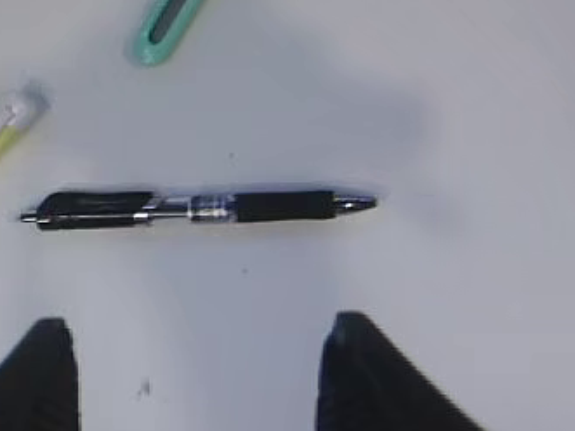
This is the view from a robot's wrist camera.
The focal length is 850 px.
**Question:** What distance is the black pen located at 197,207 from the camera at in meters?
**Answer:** 0.334 metres

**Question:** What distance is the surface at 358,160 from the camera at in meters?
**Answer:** 0.333 metres

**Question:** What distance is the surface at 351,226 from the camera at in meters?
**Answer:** 0.334 metres

